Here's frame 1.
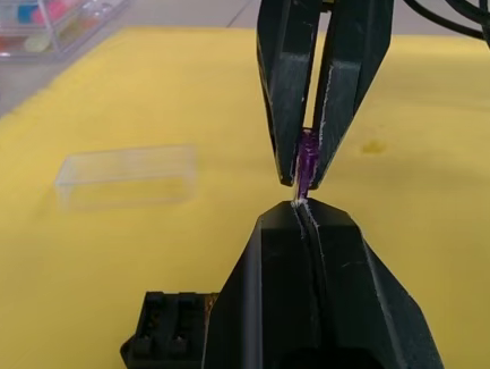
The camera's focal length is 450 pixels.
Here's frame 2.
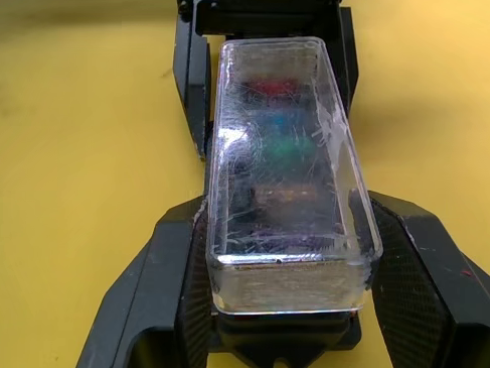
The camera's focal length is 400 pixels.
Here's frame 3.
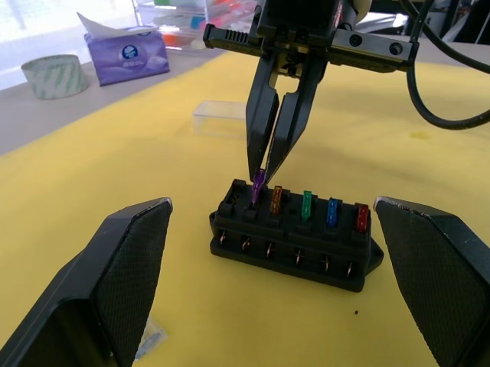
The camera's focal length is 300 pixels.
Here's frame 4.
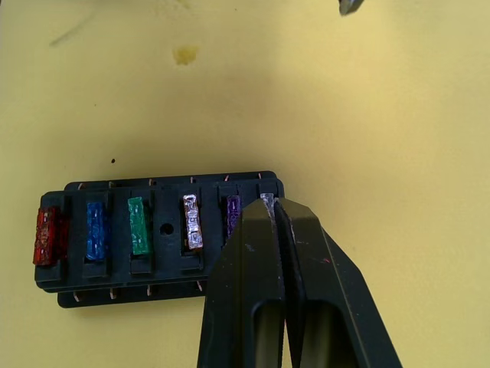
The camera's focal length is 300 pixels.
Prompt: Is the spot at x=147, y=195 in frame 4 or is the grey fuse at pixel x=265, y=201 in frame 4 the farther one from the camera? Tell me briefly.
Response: The spot at x=147, y=195 in frame 4 lies farther out.

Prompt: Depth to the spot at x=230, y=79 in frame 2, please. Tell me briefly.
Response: Looks like 12.5 cm.

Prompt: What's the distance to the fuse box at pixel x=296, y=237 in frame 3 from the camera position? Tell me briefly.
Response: I'd say 17.4 cm.

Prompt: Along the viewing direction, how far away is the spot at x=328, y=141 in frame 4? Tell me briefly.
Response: Roughly 14.6 cm.

